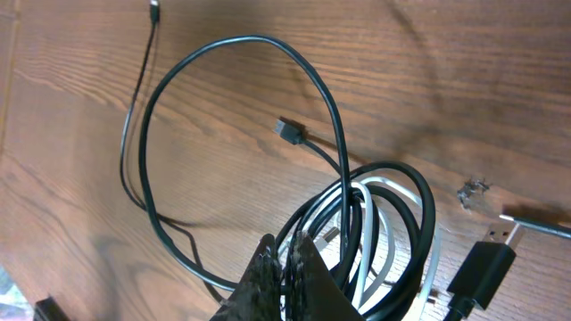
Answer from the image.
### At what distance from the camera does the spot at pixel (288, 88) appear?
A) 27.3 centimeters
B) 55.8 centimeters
A

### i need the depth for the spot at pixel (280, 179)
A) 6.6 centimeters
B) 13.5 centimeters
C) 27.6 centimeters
C

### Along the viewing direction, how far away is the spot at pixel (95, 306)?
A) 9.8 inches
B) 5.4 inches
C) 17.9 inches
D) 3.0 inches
C

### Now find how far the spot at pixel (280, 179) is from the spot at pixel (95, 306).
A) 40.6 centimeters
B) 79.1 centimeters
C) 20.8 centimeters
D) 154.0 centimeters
A

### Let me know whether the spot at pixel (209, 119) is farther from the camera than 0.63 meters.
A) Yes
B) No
B

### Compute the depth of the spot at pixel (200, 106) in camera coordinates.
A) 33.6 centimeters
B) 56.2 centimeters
A

